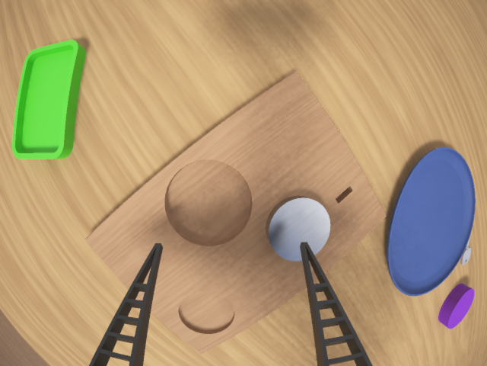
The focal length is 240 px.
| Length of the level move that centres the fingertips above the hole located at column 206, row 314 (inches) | 2.5 |
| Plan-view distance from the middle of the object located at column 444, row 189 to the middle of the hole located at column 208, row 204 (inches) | 8.1 |
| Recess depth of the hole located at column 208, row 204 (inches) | 0.3 |
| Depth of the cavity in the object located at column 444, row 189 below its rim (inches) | 0.4 |
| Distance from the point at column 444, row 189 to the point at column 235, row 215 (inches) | 7.8 |
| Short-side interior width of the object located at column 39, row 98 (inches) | 2.0 |
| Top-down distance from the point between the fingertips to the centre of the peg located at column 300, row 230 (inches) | 1.7 |
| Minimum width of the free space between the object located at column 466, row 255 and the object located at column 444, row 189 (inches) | 0.5 |
